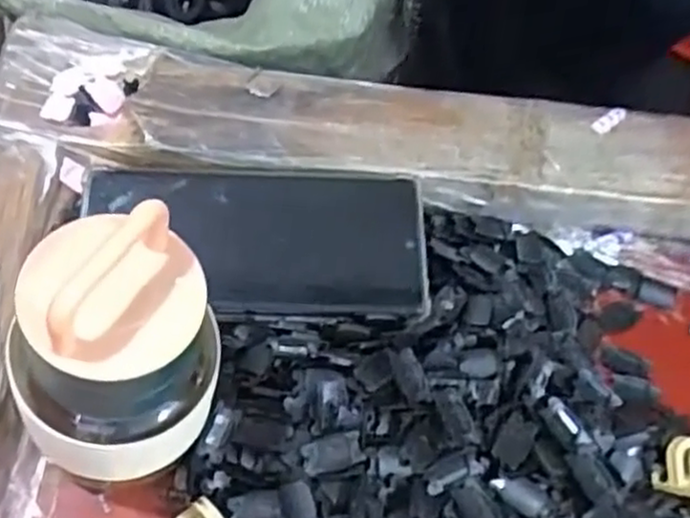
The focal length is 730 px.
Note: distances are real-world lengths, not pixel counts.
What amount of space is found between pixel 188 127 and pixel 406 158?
112 mm

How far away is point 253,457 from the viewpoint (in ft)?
0.980

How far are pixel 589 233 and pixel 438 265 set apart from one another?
93 millimetres

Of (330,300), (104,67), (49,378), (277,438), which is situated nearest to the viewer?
(49,378)

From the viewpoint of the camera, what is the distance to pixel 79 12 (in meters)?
0.417

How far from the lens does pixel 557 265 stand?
40.3 cm

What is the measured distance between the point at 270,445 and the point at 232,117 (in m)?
0.172

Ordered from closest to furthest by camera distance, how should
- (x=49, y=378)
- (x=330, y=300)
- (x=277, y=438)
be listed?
(x=49, y=378) < (x=277, y=438) < (x=330, y=300)

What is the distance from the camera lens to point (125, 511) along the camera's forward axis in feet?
0.957

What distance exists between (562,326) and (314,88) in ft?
0.574

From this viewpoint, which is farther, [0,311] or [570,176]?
[570,176]

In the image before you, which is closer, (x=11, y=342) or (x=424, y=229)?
(x=11, y=342)

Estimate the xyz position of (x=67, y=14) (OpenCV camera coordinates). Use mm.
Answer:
(-164, -145, 413)

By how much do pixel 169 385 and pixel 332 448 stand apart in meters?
0.086

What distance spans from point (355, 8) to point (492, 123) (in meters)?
0.124

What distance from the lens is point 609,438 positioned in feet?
1.104

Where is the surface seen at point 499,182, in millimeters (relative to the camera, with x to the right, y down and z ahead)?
(75, -39, 389)

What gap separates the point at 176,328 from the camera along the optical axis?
0.223 metres

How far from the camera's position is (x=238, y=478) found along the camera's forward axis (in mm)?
297

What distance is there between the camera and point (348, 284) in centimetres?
34.8

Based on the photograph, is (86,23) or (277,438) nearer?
(277,438)

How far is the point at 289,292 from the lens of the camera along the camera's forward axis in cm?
34.3

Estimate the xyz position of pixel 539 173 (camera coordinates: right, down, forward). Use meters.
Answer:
(0.096, -0.043, 0.395)
